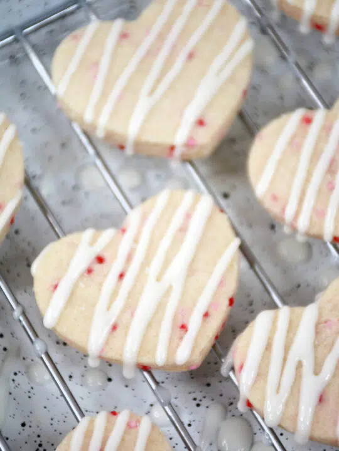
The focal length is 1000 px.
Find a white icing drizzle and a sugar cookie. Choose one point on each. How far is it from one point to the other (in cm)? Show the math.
White icing drizzle: pixel (213, 81), depth ≈ 31.8 cm
Sugar cookie: pixel (143, 284), depth ≈ 30.1 cm
Gap across the image ≈ 6.7 cm
Depth gap = 31.8 - 30.1 = 1.7 cm
Distance = √(gap across the image² + depth gap²) = √(6.7² + 1.7²) = 6.9 cm
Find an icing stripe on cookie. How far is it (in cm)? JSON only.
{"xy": [204, 303], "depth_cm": 29.8}
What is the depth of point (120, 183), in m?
0.341
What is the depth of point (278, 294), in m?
0.318
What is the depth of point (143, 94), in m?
0.317
